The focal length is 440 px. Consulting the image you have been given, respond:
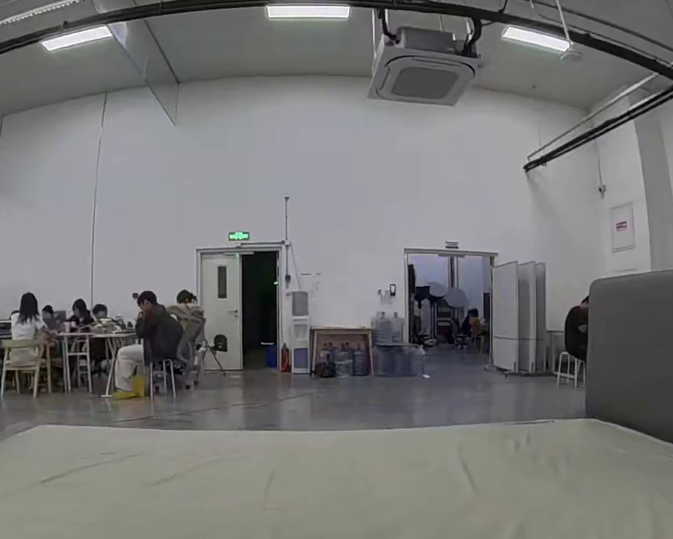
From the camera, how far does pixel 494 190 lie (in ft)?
26.042

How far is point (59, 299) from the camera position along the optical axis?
6847 mm

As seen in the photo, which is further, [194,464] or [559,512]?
[194,464]

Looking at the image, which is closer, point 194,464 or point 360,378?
point 194,464

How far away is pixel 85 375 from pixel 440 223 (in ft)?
20.460

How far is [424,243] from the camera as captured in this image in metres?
7.691

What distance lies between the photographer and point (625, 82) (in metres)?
6.851

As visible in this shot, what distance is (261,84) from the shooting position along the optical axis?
769.3 centimetres

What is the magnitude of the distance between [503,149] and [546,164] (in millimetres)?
959

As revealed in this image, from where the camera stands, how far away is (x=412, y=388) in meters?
5.482

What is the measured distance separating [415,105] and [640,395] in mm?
7681

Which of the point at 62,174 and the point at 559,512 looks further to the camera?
the point at 62,174

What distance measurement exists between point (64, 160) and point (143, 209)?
6.572ft

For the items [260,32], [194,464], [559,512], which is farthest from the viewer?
[260,32]

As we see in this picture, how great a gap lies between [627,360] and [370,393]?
4226 millimetres

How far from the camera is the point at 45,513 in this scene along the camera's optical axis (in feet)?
1.901

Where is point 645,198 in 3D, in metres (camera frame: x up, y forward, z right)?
(1.552, 6.777, 5.598)

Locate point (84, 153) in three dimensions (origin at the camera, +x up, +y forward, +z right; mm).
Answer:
(2367, 7212, -4600)

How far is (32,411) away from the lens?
355.0 cm

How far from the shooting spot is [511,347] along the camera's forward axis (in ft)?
22.227

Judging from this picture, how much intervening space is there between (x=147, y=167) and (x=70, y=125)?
6.526ft

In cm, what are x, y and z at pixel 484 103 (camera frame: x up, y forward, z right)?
(334.6, 808.9, 288.3)

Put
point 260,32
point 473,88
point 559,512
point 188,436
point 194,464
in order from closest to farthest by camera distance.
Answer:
point 559,512
point 194,464
point 188,436
point 260,32
point 473,88
